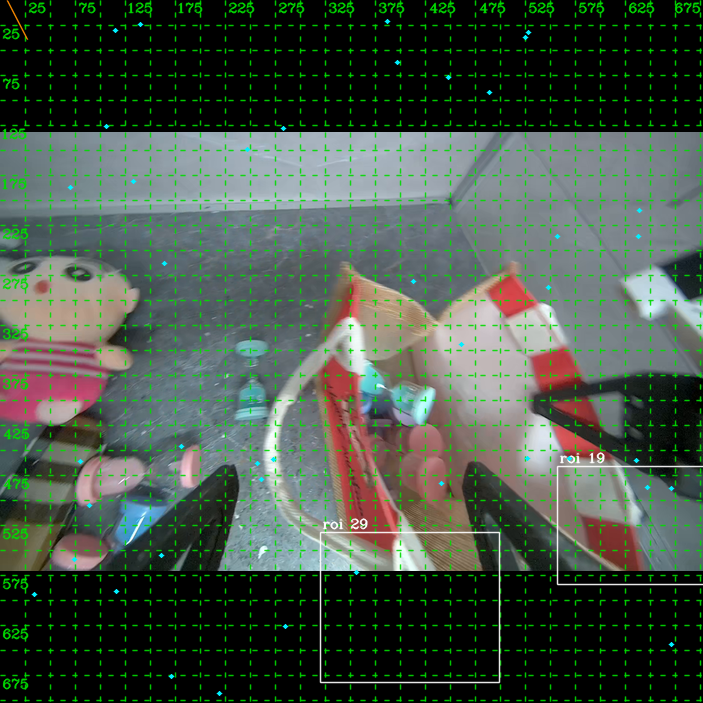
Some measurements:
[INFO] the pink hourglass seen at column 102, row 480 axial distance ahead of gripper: 108 mm
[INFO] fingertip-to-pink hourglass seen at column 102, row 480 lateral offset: Left 264 mm
